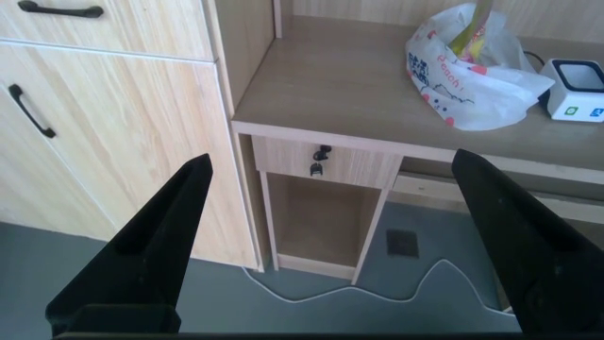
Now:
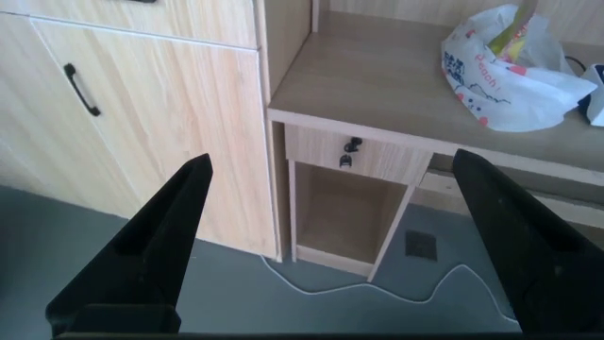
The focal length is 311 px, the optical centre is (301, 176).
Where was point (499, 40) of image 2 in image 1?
[460, 39]
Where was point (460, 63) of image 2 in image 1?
[423, 64]
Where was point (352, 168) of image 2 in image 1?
[323, 176]
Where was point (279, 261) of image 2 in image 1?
[261, 271]
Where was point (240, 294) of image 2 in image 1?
[222, 308]
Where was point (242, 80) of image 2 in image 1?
[202, 94]
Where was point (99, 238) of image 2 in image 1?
[70, 262]
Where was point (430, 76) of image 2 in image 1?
[396, 77]
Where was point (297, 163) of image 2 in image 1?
[269, 174]
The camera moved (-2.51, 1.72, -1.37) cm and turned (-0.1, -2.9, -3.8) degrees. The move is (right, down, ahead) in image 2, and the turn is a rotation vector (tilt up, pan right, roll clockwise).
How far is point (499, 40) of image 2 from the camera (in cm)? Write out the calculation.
Same point in image 1: (460, 39)
Lens distortion: small
With the camera's turn undone = (460, 39) rotated by (0.1, 2.9, 3.8) degrees = (490, 46)
Disparity in x = 490 - 499 = -9 px, too small to triangulate
Depth: about 51.8 cm
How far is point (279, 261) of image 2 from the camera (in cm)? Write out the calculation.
Same point in image 1: (261, 271)
Lens distortion: small
With the camera's turn undone = (261, 271) rotated by (0.1, 2.9, 3.8) degrees = (271, 268)
Disparity in x = 271 - 279 = -8 px, too small to triangulate
Depth: about 97.3 cm
